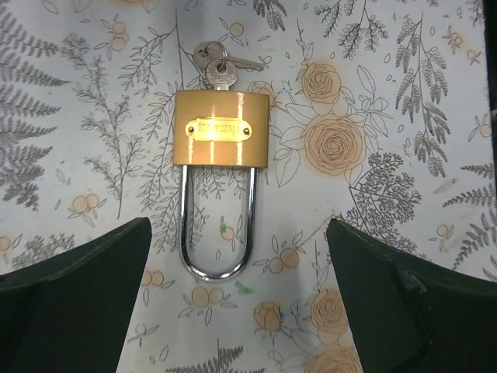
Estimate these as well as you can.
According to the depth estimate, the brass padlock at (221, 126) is 7.0in from the camera.
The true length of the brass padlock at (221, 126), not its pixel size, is 5.1in.
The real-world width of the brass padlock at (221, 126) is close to 1.8in.
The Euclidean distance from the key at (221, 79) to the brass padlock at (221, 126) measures 1.3in.
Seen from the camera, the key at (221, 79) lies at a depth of 7.4in.
